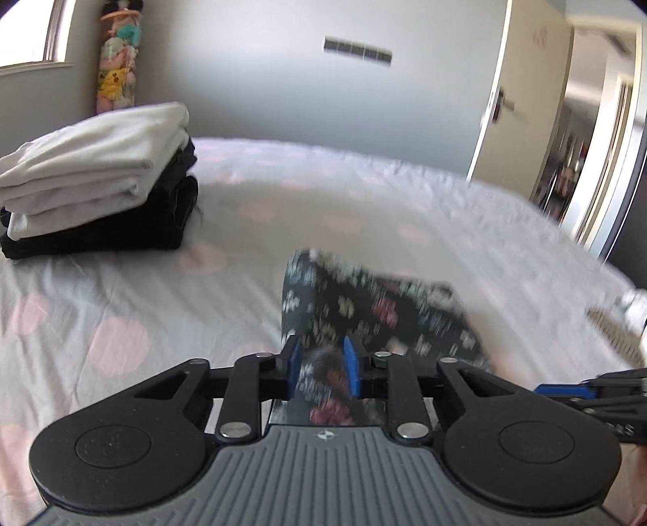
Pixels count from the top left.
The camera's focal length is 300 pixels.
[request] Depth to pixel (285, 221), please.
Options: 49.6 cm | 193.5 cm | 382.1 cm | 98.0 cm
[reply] 49.6 cm
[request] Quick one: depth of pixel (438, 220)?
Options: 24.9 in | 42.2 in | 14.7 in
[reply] 24.9 in
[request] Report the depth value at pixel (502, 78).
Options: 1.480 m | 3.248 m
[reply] 1.480 m
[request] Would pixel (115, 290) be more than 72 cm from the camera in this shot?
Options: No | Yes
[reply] No
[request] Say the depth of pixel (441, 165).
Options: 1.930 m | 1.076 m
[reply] 1.930 m
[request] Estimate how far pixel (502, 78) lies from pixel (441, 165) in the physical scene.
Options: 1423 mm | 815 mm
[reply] 815 mm
